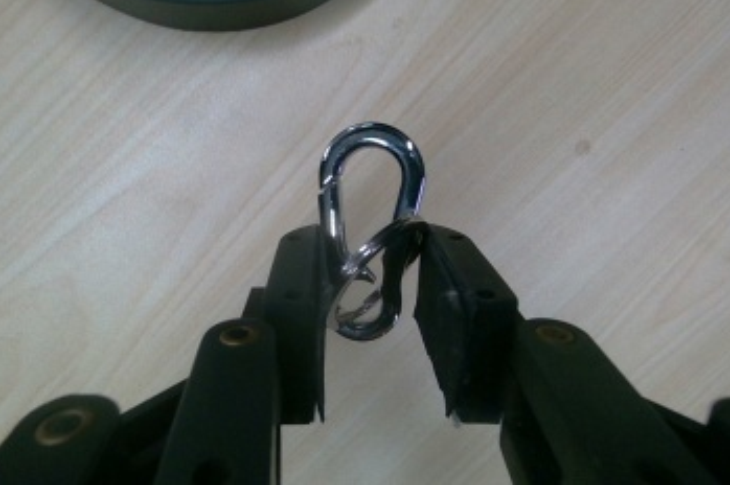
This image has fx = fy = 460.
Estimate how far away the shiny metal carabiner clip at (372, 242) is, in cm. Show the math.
Physical size ≈ 5.1 cm
Opposite edges: (369, 124), (376, 337)
Apparent size = √((376 − 369)² + (337 − 124)²) = 213 px
Depth = focal length × physical size / apparent size = 460 × 5.1 / 213 = 11.0 cm
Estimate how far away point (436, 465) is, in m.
0.191
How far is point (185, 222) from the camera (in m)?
0.161
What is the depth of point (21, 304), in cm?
16.0
